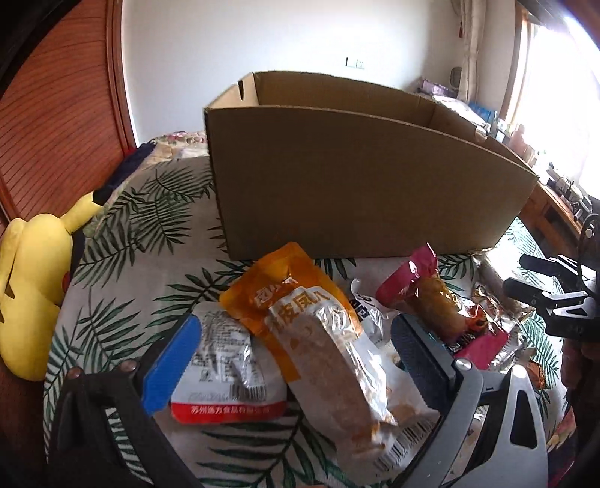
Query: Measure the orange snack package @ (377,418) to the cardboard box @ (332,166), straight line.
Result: About 13.4 cm
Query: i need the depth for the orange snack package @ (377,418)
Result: About 8.3 cm
